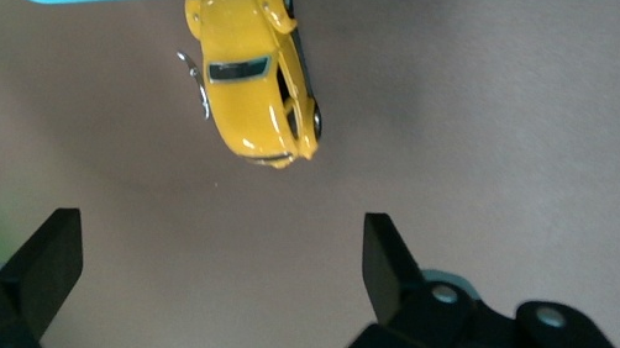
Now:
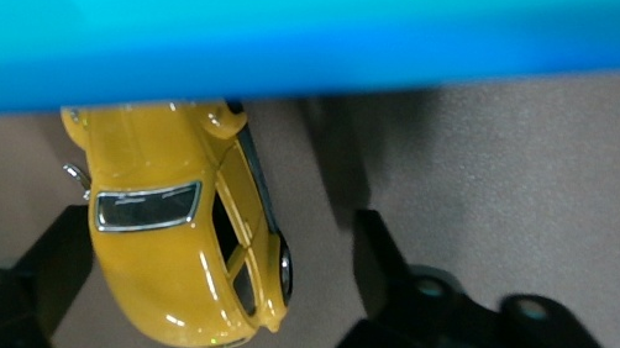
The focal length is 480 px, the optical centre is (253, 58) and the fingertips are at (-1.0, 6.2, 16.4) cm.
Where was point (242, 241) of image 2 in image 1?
[292, 94]
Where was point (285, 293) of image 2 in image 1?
[317, 134]
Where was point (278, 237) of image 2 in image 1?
[313, 100]
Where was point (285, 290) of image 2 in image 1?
[317, 133]
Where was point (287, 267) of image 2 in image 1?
[318, 121]
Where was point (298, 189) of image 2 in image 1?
[327, 70]
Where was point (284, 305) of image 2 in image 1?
[316, 142]
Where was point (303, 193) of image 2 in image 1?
[330, 72]
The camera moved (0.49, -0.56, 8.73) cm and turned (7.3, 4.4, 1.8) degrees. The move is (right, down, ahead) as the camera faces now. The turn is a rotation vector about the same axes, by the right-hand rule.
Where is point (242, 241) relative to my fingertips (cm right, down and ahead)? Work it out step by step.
In image 1: (292, 94)
Lens distortion: small
With the camera's turn undone = (292, 94) rotated by (-7.3, -4.4, -1.8) degrees = (257, 156)
Shift in y = 156 − 241 = -85 px
Pixels from centre = 156 − 58 = 98 px
Depth = (focal length × move down − pixels from centre × move ahead) ÷ shift = (480 × (-0.56) − 98 × 8.73) ÷ (-85) = (-268.8 − 855.54) ÷ (-85) = -1124.34 ÷ (-85) = 13.2 cm
Right of the camera = (x − centre x) × depth ÷ focal length = (242 − 253) × 13.2 ÷ 480 = -0.3 cm
Down from the camera = (y − centre y) × depth ÷ focal length = (241 − 58) × 13.2 ÷ 480 = 5.0 cm
Offset = (right, down, depth) − fingertips = (-0.3, 5.0, 13.2) − (-1.0, 6.2, 16.4) = (0.7, -1.2, -3.2) cm
Between the fingers? maybe
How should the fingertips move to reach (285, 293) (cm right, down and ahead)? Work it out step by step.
In image 1: (317, 134)
Lens distortion: small
With the camera's turn undone = (317, 134) rotated by (-7.3, -4.4, -1.8) degrees = (284, 196)
Shift in y = 196 − 293 = -97 px
Pixels from centre = 196 − 58 = 138 px
Depth = (focal length × move down − pixels from centre × move ahead) ÷ shift = (480 × (-0.56) − 138 × 8.73) ÷ (-97) = (-268.8 − 1204.74) ÷ (-97) = -1473.54 ÷ (-97) = 15.2 cm
Right of the camera = (x − centre x) × depth ÷ focal length = (285 − 253) × 15.2 ÷ 480 = 1.0 cm
Down from the camera = (y − centre y) × depth ÷ focal length = (293 − 58) × 15.2 ÷ 480 = 7.4 cm
Offset = (right, down, depth) − fingertips = (1.0, 7.4, 15.2) − (-1.0, 6.2, 16.4) = (2.0, 1.2, -1.2) cm
Between the fingers? maybe
